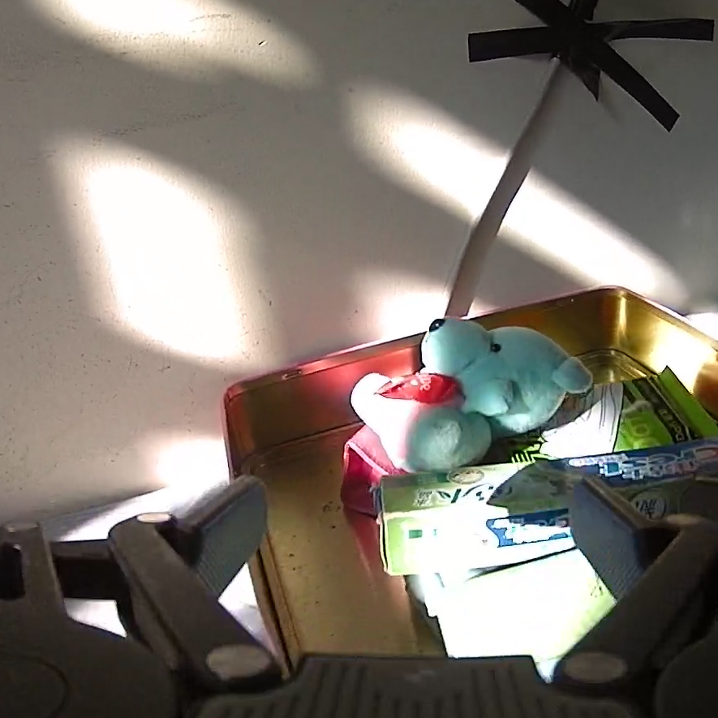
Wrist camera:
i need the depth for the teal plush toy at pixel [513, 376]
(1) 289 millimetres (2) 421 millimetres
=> (1)
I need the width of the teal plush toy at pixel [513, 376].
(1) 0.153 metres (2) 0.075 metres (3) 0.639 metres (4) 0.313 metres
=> (2)
